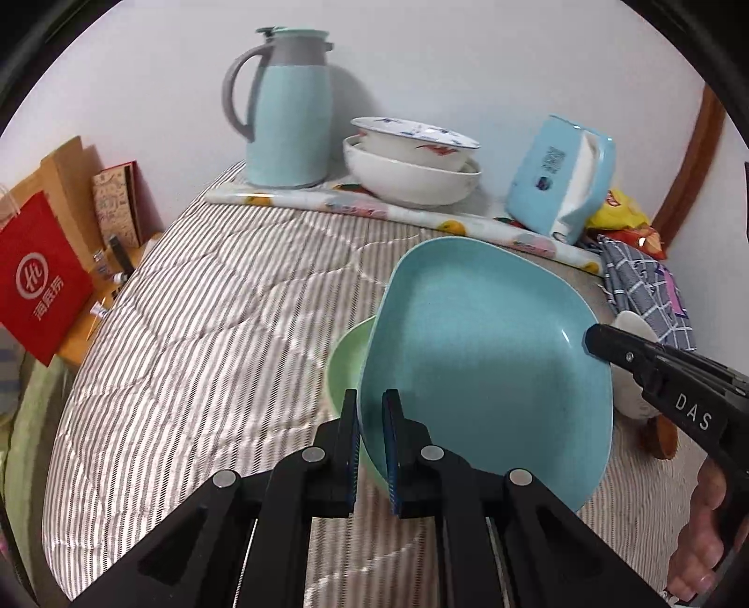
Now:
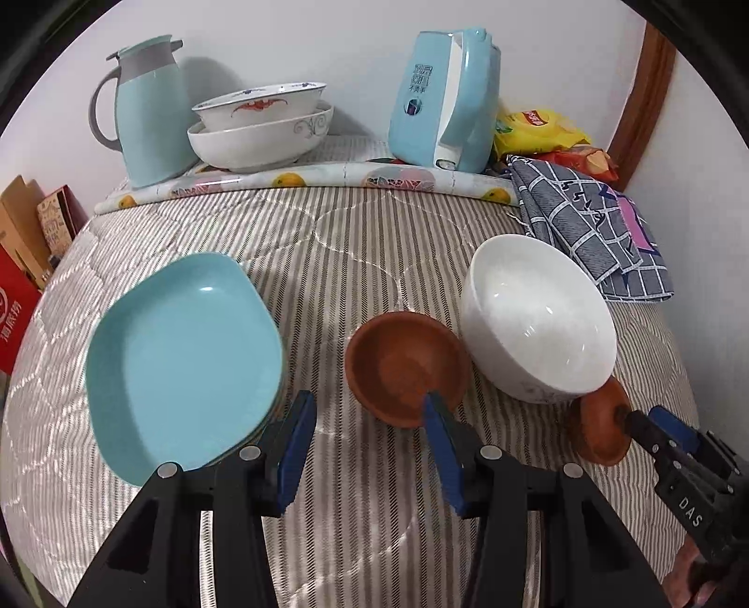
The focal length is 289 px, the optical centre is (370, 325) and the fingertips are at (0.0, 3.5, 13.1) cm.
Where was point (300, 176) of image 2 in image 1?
[463, 226]
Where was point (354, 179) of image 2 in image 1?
[502, 239]
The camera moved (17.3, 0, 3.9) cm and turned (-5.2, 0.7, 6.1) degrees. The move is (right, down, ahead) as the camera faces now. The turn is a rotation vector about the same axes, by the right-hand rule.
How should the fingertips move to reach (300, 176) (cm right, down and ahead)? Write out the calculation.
Same point in image 1: (463, 226)
Lens distortion: too large to triangulate
Estimated depth: about 28.0 cm
Right of the camera: about -7.7 cm
Down from the camera: about -16.4 cm
From the fingertips = (right, down, depth) - fingertips = (-7.7, -16.4, 28.0) - (0.0, 3.5, 13.1) = (-7.7, -19.9, 14.9) cm
Is that point where the fingertips would close? no
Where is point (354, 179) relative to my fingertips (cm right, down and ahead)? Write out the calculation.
Same point in image 1: (502, 239)
Lens distortion: too large to triangulate
Estimated depth: about 28.6 cm
Right of the camera: about -1.7 cm
Down from the camera: about -16.0 cm
From the fingertips = (right, down, depth) - fingertips = (-1.7, -16.0, 28.6) - (0.0, 3.5, 13.1) = (-1.7, -19.5, 15.5) cm
Is that point where the fingertips would close? no
